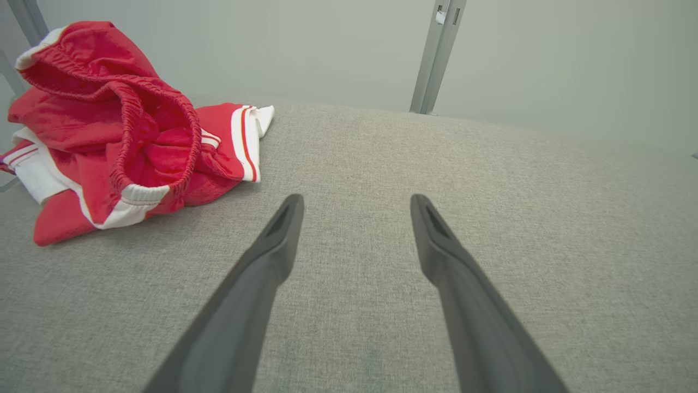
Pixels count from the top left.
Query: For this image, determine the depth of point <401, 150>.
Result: Close to 13 in.
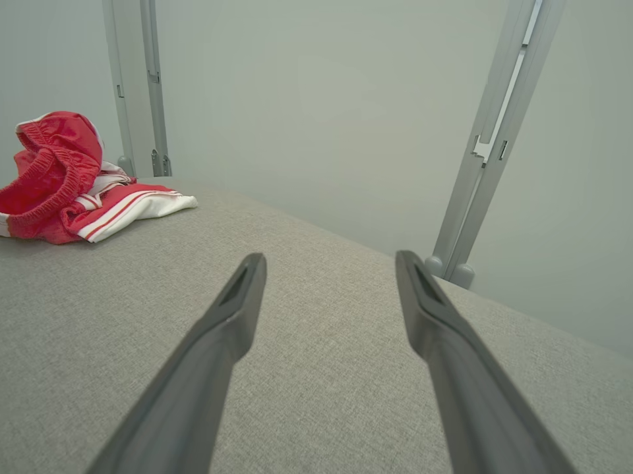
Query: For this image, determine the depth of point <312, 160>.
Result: Close to 32 in.
